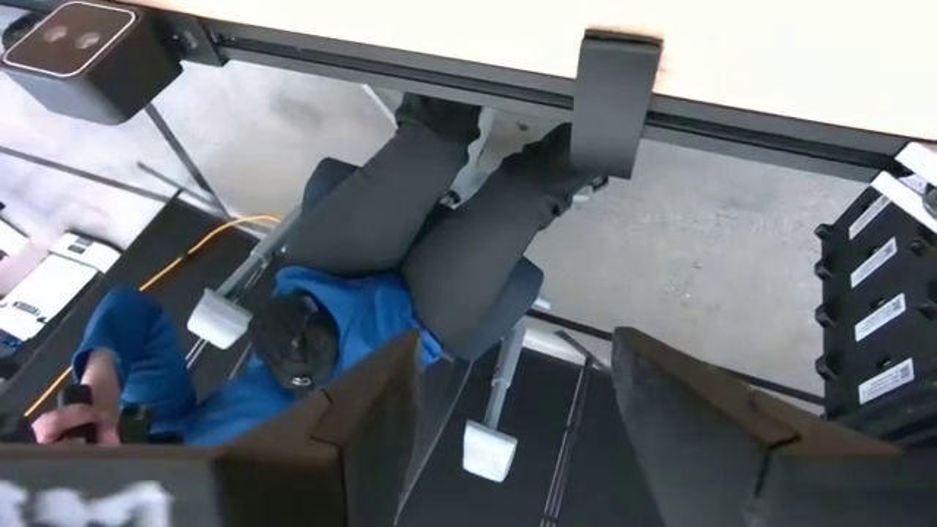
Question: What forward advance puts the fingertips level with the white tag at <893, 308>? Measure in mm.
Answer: 121 mm

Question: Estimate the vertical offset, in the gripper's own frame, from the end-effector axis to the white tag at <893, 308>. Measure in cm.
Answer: Down by 4.8 cm

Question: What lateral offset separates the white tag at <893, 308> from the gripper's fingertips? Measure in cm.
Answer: Right by 20.4 cm

